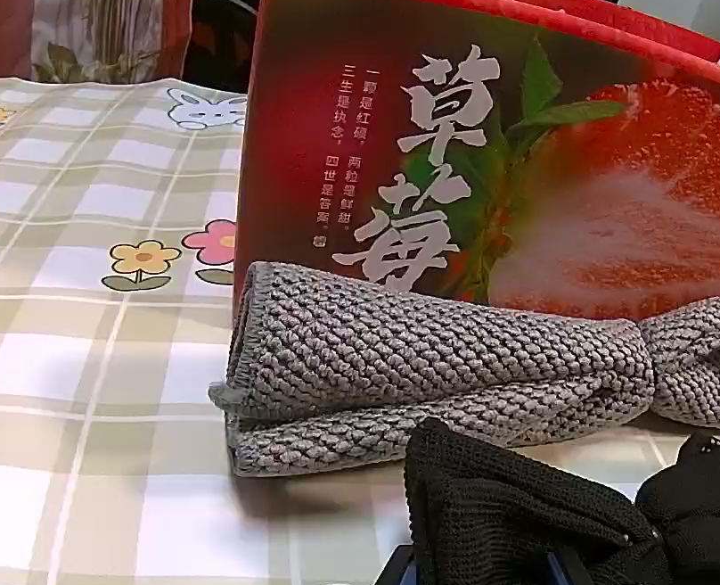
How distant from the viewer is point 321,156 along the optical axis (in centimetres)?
21.0

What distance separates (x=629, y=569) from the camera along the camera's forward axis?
139mm

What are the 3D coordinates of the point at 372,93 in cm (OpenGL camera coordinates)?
(0.2, 6.1, -19.9)

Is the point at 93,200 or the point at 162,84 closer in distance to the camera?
the point at 93,200

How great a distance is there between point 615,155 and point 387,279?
0.090 metres

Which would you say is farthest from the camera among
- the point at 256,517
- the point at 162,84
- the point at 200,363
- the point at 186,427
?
the point at 162,84

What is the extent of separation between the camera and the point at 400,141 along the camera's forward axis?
0.208m

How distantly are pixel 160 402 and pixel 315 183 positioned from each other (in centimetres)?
8.5

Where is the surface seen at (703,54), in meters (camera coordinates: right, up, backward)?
(0.232, 0.179, -0.410)

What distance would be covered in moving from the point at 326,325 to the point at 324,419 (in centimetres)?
2.6

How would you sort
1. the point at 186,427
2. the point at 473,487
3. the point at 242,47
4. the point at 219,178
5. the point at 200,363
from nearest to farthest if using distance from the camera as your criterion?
the point at 473,487 → the point at 186,427 → the point at 200,363 → the point at 219,178 → the point at 242,47

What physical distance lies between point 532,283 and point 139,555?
0.534 feet

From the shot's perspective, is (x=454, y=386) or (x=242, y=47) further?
(x=242, y=47)

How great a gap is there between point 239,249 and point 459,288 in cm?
7.9

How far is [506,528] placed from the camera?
0.139 metres

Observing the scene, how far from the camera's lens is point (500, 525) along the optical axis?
13.8cm

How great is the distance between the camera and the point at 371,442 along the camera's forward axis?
0.566ft

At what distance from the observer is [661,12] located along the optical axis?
120.0cm

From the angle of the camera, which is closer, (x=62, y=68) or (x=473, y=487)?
(x=473, y=487)

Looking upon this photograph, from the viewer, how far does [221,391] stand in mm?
166

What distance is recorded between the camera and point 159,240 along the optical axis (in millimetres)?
294

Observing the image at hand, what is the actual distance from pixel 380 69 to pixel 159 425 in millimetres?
127

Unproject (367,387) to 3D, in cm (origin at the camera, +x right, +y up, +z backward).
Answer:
(0.2, -2.4, -17.2)
